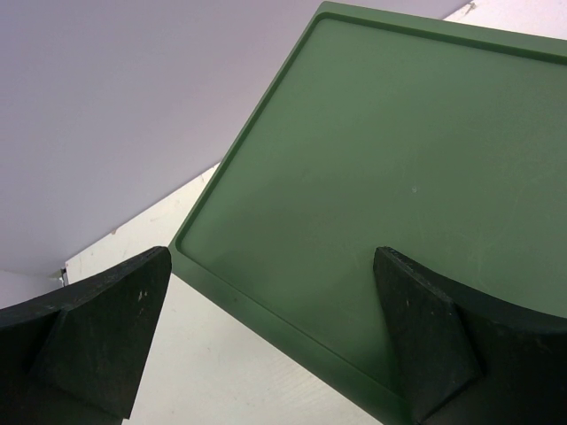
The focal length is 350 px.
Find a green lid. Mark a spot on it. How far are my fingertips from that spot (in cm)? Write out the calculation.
Where the fingertips would meet: pixel (272, 255), depth ~ 14.9 cm
Green lid: pixel (406, 133), depth ~ 17.1 cm
Ahead = object depth - fingertip depth = 17.1 - 14.9 = 2.2 cm
Right of the fingertips ~ 6.6 cm
Down from the fingertips ~ -5.8 cm
Distance = sqrt(ahead**2 + right**2 + down**2) = sqrt(2.2**2 + 6.6**2 + (-5.8)**2) = 9.1 cm
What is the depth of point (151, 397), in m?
0.391
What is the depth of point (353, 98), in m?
0.189
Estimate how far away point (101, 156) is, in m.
0.368
